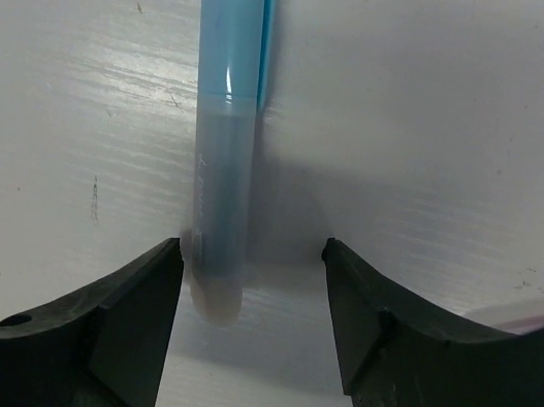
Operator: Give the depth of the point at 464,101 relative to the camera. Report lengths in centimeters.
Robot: 13.1 cm.
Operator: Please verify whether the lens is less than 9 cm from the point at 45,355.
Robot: Yes.
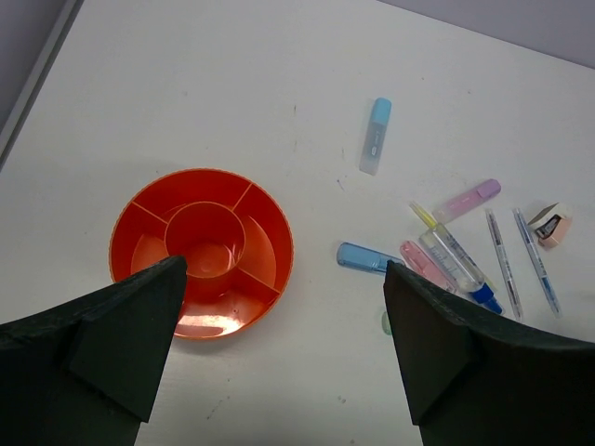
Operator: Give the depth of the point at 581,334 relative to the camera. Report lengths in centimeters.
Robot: 47.1 cm.
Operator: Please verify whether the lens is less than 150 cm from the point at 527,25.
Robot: Yes.
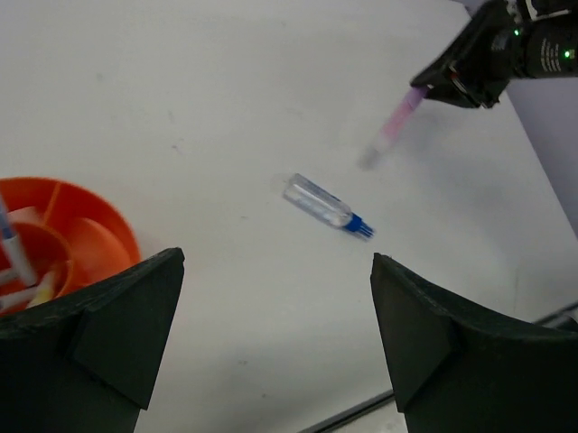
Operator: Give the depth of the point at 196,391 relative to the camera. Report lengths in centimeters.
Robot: 34.0 cm.
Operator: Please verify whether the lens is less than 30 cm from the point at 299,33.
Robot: No.
